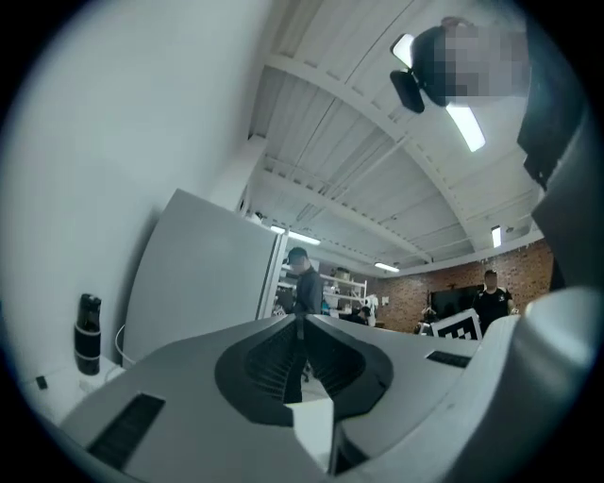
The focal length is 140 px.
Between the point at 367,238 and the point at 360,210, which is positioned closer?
the point at 360,210

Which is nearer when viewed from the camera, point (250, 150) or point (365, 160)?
point (250, 150)

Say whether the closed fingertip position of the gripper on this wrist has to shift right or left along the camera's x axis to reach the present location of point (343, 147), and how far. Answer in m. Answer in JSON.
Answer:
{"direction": "right", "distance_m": 0.516}

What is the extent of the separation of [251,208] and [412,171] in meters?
3.247

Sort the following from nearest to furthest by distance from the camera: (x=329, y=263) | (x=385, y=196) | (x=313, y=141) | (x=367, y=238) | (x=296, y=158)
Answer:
(x=313, y=141), (x=296, y=158), (x=385, y=196), (x=367, y=238), (x=329, y=263)

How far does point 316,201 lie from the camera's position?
240.1 cm

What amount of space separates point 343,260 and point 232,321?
4.106m

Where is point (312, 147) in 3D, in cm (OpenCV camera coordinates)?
(13.4, -122.7, 167.4)

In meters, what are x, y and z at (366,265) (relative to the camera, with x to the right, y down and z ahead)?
(2.127, 0.805, 4.497)

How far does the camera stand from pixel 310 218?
3.208 meters

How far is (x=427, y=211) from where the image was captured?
7.152ft

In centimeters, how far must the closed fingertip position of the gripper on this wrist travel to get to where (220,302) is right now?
52.4

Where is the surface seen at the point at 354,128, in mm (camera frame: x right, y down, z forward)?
(589, -1286, 1334)

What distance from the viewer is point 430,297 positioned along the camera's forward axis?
289.4 cm

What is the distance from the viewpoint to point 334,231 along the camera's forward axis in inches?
138.12

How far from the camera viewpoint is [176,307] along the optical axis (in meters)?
0.387

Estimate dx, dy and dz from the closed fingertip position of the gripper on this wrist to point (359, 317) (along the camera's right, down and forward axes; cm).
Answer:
(113.4, 148.9, 248.5)

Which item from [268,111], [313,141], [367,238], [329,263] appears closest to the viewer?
[268,111]

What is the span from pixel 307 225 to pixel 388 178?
6.511 feet

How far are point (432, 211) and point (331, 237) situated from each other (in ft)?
7.947

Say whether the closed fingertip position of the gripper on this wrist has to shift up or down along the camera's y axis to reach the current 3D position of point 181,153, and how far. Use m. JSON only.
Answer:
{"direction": "up", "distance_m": 0.494}

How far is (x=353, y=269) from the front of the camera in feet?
14.142

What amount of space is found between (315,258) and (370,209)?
2032 millimetres

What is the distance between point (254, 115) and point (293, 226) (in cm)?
266.3

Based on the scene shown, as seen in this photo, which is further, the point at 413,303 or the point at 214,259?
the point at 413,303

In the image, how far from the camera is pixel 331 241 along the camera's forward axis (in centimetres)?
403.0

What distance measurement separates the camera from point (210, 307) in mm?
458
